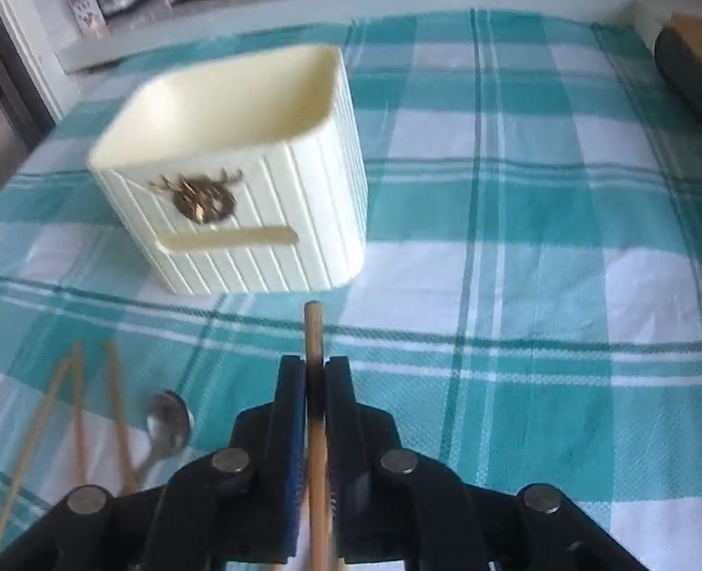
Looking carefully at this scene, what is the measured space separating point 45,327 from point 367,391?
27.7 centimetres

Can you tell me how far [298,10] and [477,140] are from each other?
1.282ft

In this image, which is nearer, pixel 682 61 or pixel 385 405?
pixel 385 405

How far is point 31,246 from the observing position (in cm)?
40.5

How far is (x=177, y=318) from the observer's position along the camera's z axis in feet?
1.051

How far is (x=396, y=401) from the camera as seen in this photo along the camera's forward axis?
26.1 centimetres

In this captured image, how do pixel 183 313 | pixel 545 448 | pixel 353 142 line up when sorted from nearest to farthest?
pixel 545 448, pixel 353 142, pixel 183 313

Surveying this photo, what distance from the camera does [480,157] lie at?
14.75 inches

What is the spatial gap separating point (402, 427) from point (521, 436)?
0.219ft

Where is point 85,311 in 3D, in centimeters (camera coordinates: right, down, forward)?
(-21.6, 2.6, 33.7)

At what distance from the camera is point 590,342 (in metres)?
0.259

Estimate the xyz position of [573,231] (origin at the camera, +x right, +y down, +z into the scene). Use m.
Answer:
(0.164, -0.037, 0.311)

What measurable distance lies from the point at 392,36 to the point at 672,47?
0.362 metres

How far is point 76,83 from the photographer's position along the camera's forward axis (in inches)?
30.15

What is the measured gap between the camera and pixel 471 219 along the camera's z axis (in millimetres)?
334

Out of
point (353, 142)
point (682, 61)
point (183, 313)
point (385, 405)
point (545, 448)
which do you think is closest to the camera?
point (545, 448)

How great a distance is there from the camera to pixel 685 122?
1.203 feet

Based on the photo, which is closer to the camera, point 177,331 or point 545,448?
point 545,448

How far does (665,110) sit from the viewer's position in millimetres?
384

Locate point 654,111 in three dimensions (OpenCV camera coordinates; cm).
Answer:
(32.1, -17.0, 38.4)

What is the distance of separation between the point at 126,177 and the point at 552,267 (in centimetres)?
27.7

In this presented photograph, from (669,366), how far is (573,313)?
7.4 centimetres

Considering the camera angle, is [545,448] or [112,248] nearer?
[545,448]
